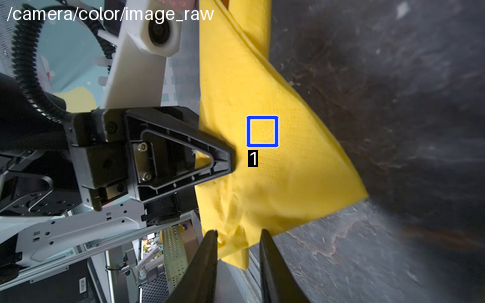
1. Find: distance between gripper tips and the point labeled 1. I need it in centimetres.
5.9 centimetres.
